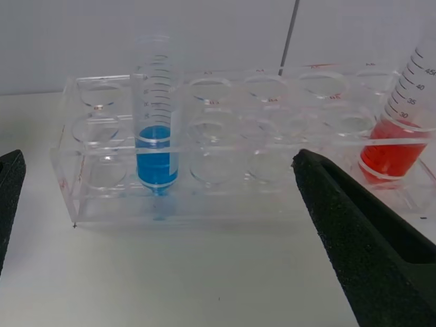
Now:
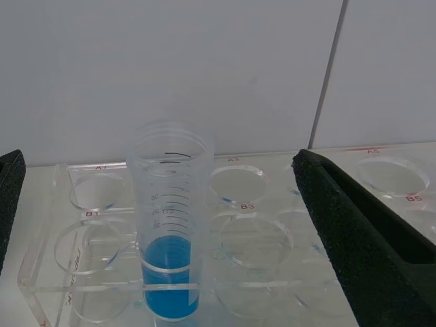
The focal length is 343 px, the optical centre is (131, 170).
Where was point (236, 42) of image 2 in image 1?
out of view
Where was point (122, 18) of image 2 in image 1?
out of view
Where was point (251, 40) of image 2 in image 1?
out of view
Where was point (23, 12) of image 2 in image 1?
out of view
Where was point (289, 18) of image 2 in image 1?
out of view
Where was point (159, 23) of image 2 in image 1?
out of view
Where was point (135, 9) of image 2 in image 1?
out of view
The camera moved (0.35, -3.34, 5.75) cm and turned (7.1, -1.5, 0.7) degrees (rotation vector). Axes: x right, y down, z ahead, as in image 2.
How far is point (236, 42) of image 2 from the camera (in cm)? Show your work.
Match in image 1: out of view, so can't triangulate
Estimated depth ~ 24.9 cm
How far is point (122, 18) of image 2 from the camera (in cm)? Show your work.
Match in image 1: out of view, so can't triangulate
Estimated depth ~ 24.0 cm
